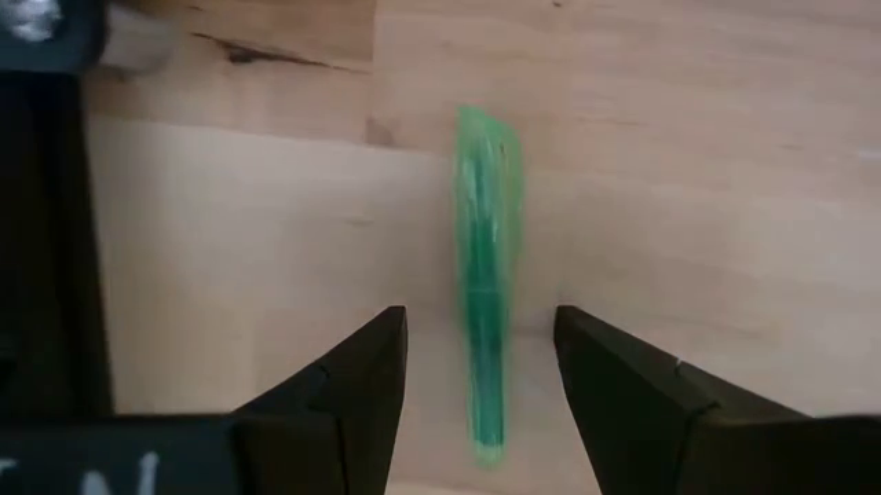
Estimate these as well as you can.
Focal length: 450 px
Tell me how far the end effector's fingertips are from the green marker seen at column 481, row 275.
Close to 0.5 inches.
